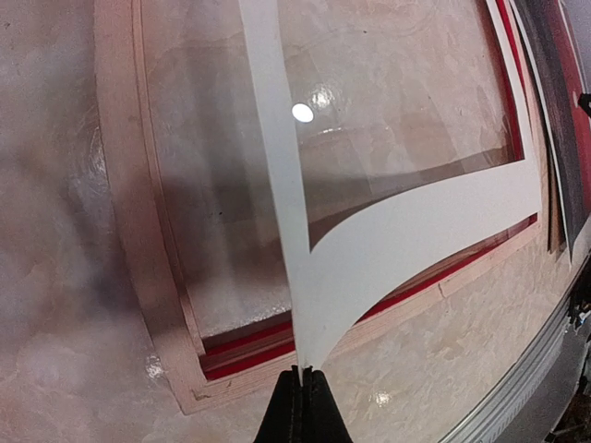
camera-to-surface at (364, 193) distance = 17.5 centimeters
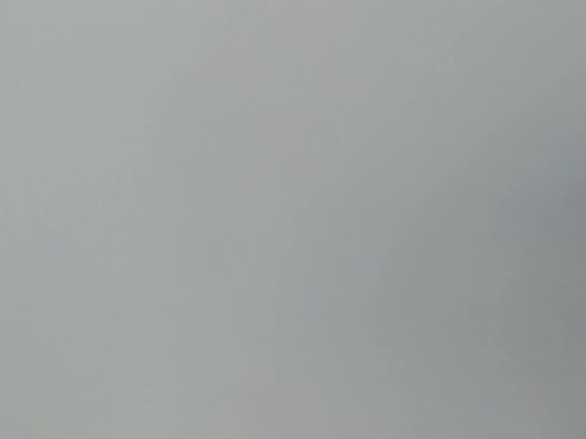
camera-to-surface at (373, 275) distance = 20.0 centimeters
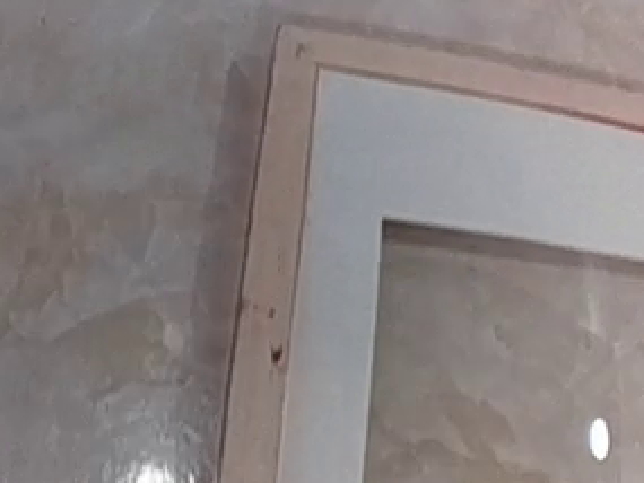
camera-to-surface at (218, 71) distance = 27.8 centimeters
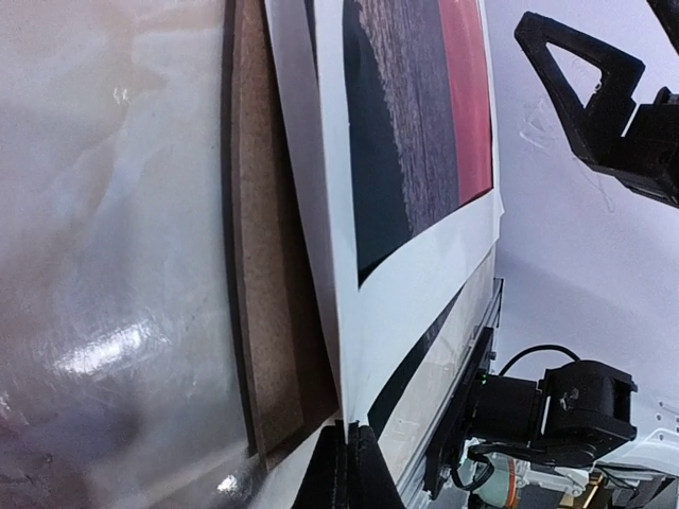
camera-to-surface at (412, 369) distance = 17.4 centimeters
